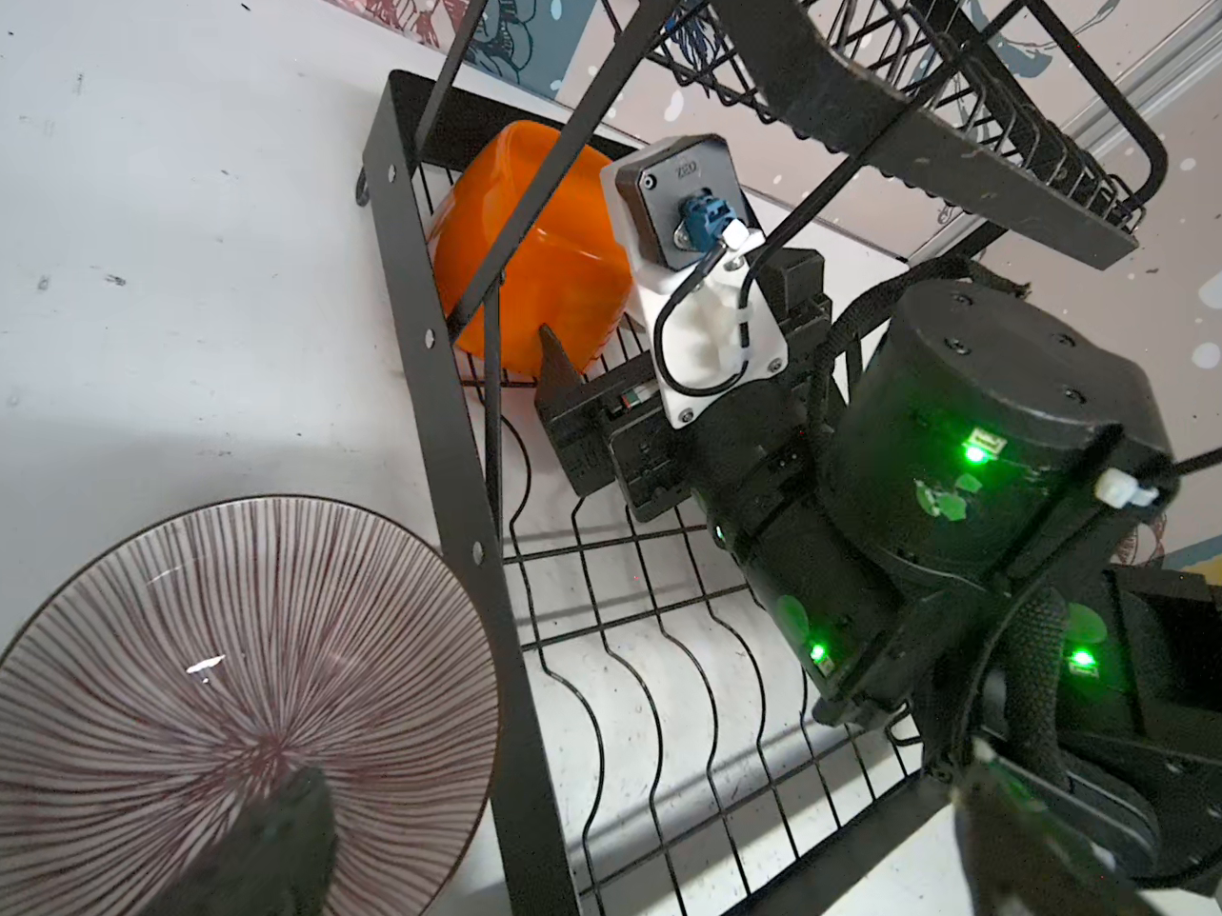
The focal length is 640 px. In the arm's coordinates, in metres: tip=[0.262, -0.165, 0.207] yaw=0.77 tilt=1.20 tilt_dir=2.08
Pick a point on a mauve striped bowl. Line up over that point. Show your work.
Mauve striped bowl: at (268, 640)
Spot straight below the gripper: (406, 867)
Error right in the image ≈ -0.045 m
Error up in the image ≈ 0.057 m
Image right, in the arm's axes = (cos(yaw), sin(yaw)) = (cos(0.77), sin(0.77)) = (0.718, 0.696)
Image up, in the arm's axes = (-sin(yaw), cos(yaw)) = (-0.696, 0.718)
Move = error right × image right + error up × image up = -0.045 × (0.718, 0.696) + 0.057 × (-0.696, 0.718) = (-0.072, 0.010) m
New position = tip + move = (0.262, -0.165) + (-0.072, 0.010) = (0.190, -0.155) m
Distance to move = √((-0.072)² + 0.010²) = 0.073 m
Lined up to begin with (within 0.02 m)? 0.073 ≥ 0.02, so no
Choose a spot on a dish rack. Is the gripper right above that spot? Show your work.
Dish rack: at (692, 814)
Spot straight below the gripper: (406, 867)
Error right in the image ≈ 0.154 m
Error up in the image ≈ 0.032 m
Image right, in the arm's axes = (cos(yaw), sin(yaw)) = (cos(0.77), sin(0.77)) = (0.718, 0.696)
Image up, in the arm's axes = (-sin(yaw), cos(yaw)) = (-0.696, 0.718)
Move = error right × image right + error up × image up = 0.154 × (0.718, 0.696) + 0.032 × (-0.696, 0.718) = (0.088, 0.130) m
New position = tip + move = (0.262, -0.165) + (0.088, 0.130) = (0.350, -0.035) m
Distance to move = √(0.088² + 0.130²) = 0.157 m
Lined up (within 0.02 m)? 0.157 ≥ 0.02, so no
